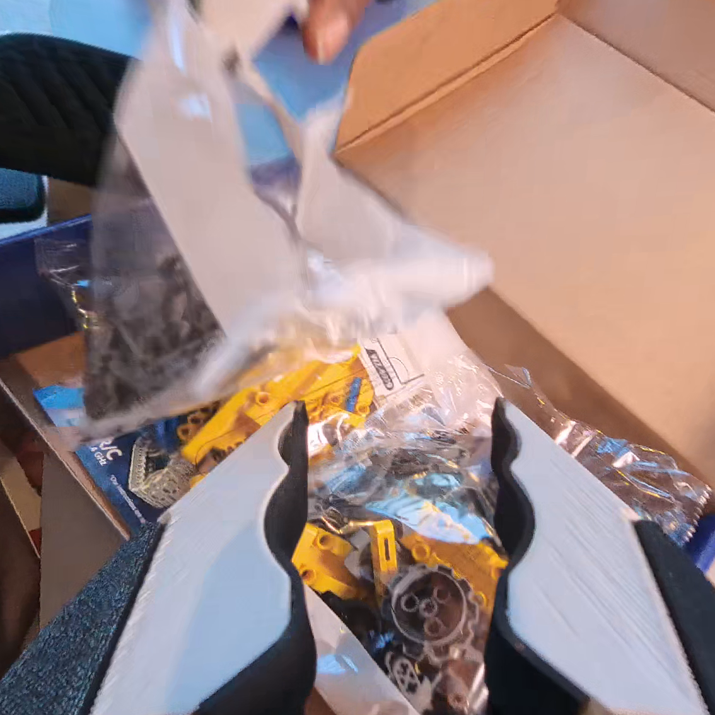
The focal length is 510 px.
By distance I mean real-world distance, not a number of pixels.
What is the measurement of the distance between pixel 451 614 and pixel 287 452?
0.387 ft

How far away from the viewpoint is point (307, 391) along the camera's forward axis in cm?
24.2

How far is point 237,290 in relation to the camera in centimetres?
12.8

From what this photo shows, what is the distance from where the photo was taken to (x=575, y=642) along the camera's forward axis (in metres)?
0.061

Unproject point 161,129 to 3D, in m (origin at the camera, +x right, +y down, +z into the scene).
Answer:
(-0.045, -0.051, 0.139)

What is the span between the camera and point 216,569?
0.079m

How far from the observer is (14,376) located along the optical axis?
27.1cm

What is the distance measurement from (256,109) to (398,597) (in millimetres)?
166

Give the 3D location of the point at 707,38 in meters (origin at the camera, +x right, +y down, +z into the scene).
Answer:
(0.239, -0.208, 0.370)

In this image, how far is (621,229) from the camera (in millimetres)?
319

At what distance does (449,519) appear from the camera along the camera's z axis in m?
0.206

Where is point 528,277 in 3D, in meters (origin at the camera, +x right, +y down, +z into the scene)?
(0.101, -0.043, 0.303)

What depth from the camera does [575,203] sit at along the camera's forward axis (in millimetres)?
330

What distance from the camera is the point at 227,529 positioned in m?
0.088
